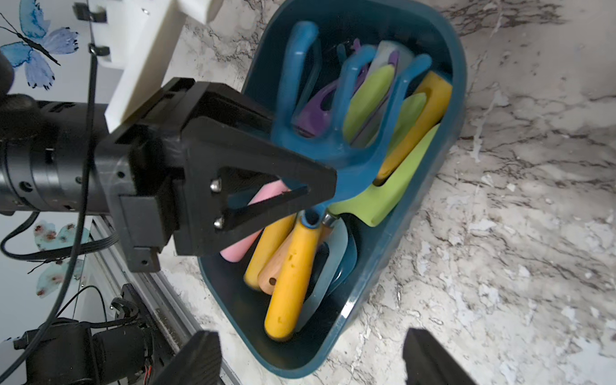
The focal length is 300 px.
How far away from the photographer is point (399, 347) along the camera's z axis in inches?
9.07

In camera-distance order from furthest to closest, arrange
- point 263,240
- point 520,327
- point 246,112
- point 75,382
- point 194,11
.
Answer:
1. point 75,382
2. point 263,240
3. point 520,327
4. point 246,112
5. point 194,11

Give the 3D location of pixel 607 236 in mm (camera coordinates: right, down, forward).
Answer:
(158, 21, 164)

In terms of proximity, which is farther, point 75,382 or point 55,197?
point 75,382

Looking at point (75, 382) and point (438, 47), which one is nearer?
point (438, 47)

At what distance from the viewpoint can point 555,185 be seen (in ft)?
0.58

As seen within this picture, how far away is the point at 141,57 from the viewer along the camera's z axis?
0.11 metres

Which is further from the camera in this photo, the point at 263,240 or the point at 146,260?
the point at 263,240

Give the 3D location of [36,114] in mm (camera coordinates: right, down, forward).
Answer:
(-121, -33, 130)

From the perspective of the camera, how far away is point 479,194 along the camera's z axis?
0.657 ft

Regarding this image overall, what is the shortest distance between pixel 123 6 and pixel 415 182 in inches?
5.95

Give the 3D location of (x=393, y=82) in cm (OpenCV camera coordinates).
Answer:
(5.0, -6.0, 17.6)

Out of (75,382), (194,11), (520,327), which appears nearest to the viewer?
(194,11)

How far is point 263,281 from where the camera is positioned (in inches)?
10.25

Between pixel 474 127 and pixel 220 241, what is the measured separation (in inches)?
6.90

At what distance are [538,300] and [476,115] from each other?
0.11 m

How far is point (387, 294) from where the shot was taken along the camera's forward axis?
0.24m

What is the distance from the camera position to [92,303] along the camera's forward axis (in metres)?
0.59

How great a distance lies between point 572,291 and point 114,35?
25.9 cm

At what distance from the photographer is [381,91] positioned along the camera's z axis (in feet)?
0.60

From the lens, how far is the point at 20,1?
433 millimetres

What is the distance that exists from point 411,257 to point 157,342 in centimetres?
38.2

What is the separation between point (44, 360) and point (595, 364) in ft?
1.57
